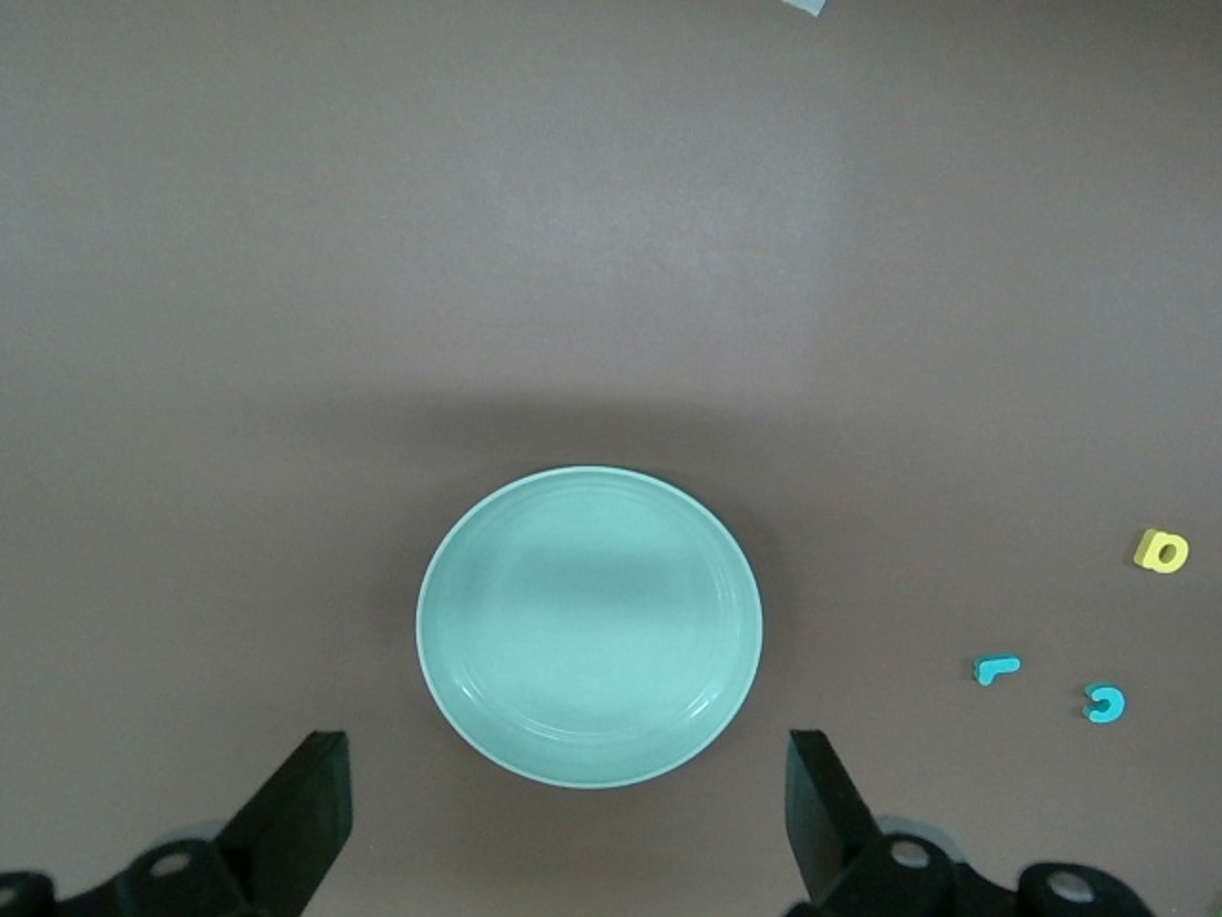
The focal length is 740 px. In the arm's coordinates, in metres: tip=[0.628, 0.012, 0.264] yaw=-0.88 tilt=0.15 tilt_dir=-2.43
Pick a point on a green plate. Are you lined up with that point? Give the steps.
Green plate: at (592, 625)
Where the gripper would land: (596, 474)
Gap right in the image ≈ -0.006 m
Gap up in the image ≈ -0.098 m
Image right, in the arm's axes = (cos(yaw), sin(yaw)) = (cos(-0.88), sin(-0.88)) = (0.637, -0.771)
Image up, in the arm's axes = (-sin(yaw), cos(yaw)) = (0.771, 0.637)
Move = gap right × image right + gap up × image up = -0.006 × (0.637, -0.771) + (-0.098) × (0.771, 0.637) = (-0.079, -0.058) m
Goal = tip + move = (0.628, 0.012) + (-0.079, -0.058) = (0.549, -0.046) m
Distance to move = √((-0.079)² + (-0.058)²) = 0.098 m
Lined up (within 0.02 m)? 0.098 ≥ 0.02, so no
